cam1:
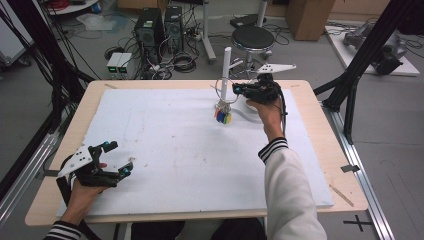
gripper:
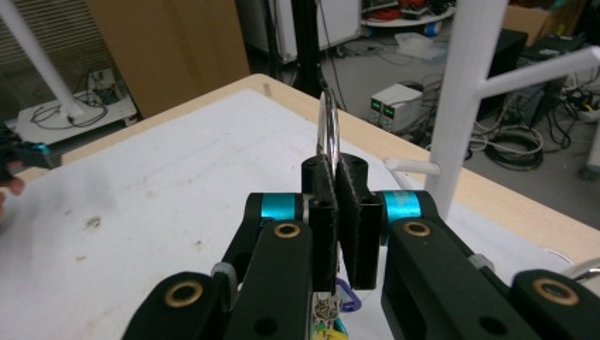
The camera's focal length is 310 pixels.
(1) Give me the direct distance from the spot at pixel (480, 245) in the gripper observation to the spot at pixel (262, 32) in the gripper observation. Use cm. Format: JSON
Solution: {"estimate_cm": 221.4}
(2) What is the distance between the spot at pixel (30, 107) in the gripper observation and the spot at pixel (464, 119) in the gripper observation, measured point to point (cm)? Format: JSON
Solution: {"estimate_cm": 270.5}
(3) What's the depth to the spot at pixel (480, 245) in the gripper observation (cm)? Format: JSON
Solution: {"estimate_cm": 29.5}
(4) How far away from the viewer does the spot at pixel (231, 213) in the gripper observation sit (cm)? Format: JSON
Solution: {"estimate_cm": 37.3}
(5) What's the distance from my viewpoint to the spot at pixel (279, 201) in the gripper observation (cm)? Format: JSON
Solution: {"estimate_cm": 9.4}
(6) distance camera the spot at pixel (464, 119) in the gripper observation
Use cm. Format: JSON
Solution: {"estimate_cm": 16.3}
